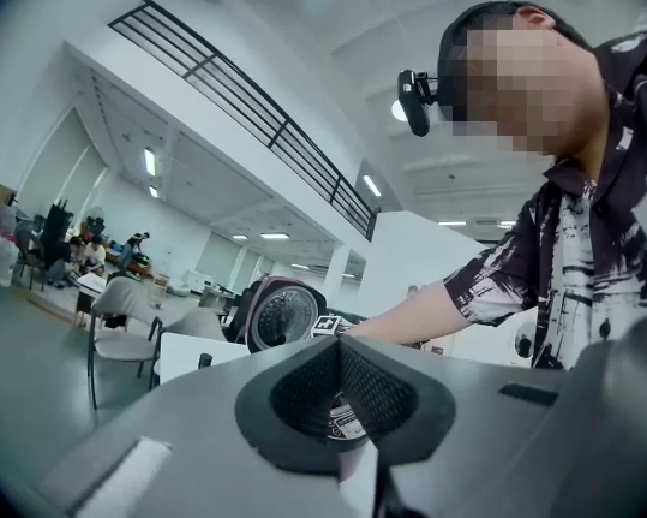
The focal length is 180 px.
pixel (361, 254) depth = 4.15 m
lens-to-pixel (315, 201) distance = 2.95 m
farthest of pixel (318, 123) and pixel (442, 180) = pixel (442, 180)
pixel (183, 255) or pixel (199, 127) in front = pixel (199, 127)
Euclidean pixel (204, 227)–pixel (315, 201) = 5.25 m
